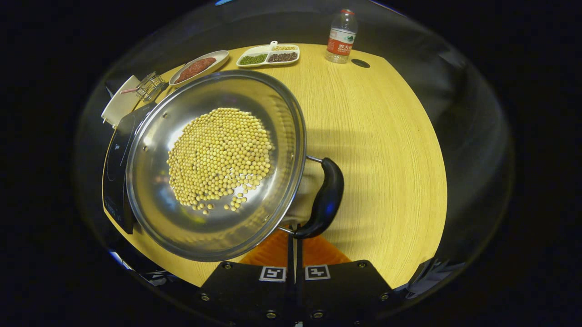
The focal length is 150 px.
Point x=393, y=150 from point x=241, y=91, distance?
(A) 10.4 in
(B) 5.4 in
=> (A) 10.4 in
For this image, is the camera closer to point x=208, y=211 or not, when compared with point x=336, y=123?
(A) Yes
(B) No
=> (A) Yes
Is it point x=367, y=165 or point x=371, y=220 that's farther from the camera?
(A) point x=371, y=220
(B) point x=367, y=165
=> (B) point x=367, y=165
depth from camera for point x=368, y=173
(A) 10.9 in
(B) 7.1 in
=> (B) 7.1 in
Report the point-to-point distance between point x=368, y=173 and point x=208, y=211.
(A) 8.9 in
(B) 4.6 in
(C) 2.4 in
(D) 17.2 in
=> (A) 8.9 in
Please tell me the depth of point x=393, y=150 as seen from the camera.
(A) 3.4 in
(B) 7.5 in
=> (B) 7.5 in
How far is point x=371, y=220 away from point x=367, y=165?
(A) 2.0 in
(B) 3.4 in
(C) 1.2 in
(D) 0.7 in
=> (B) 3.4 in
